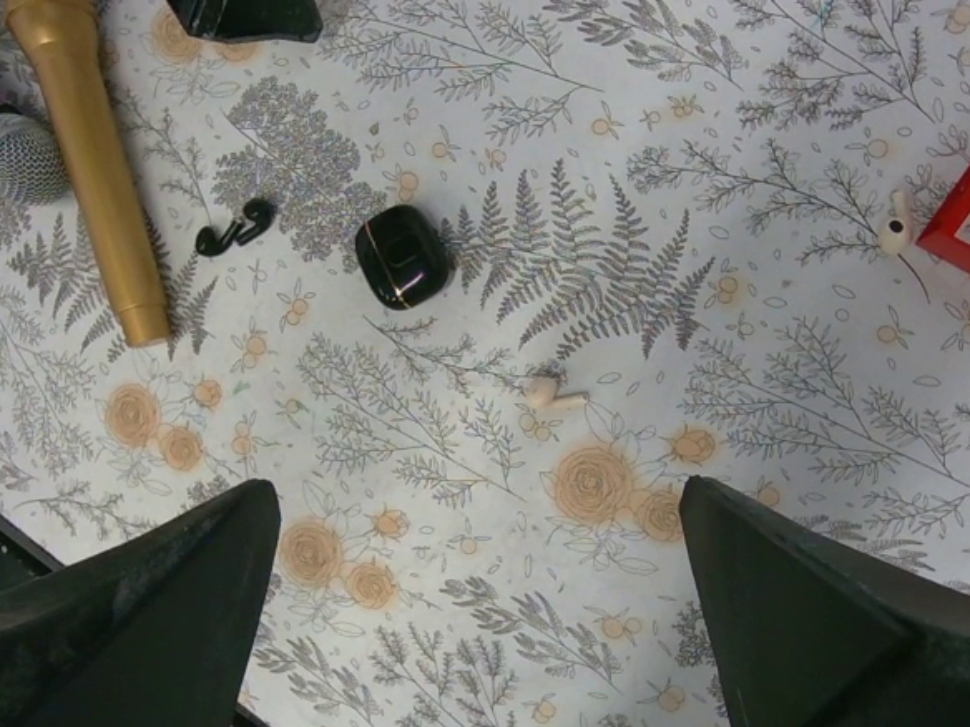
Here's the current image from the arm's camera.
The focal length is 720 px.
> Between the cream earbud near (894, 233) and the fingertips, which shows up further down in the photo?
The fingertips
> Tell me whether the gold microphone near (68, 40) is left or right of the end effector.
Left
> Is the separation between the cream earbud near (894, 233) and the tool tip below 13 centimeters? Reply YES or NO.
NO
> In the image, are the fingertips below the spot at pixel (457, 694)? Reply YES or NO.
NO
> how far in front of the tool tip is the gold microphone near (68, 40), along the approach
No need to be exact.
14 inches
